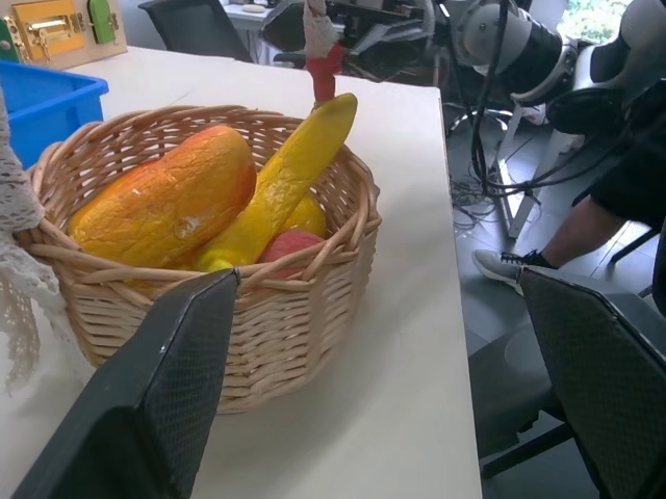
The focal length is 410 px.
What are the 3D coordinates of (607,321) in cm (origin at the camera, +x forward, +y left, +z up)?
(7.0, -4.7, -1.2)

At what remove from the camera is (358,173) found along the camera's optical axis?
25.1 cm

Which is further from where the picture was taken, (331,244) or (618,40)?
(618,40)

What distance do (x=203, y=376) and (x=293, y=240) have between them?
0.175 metres

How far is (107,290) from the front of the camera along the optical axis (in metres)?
0.166

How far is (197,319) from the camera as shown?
73 mm

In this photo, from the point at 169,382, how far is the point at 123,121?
0.243m

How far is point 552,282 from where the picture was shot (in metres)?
0.088

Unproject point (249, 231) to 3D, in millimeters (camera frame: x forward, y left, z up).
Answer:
(231, 47, 11)

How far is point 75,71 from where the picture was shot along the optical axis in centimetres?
67.1

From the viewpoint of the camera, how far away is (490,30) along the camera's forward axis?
1.056 feet

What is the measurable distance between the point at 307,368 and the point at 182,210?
0.345 feet

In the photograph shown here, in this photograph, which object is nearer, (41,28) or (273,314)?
(273,314)

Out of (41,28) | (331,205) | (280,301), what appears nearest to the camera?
(280,301)

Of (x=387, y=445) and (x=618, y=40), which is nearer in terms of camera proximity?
(x=387, y=445)

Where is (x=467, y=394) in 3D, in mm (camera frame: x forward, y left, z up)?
(254, -84, -90)

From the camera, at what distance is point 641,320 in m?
0.067

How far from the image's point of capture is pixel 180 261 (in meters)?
0.217

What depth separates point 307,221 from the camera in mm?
286

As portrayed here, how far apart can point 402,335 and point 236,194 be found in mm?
147

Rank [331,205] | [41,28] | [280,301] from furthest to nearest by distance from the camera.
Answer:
1. [41,28]
2. [331,205]
3. [280,301]

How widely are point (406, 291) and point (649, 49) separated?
0.876ft

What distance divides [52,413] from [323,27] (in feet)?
0.843
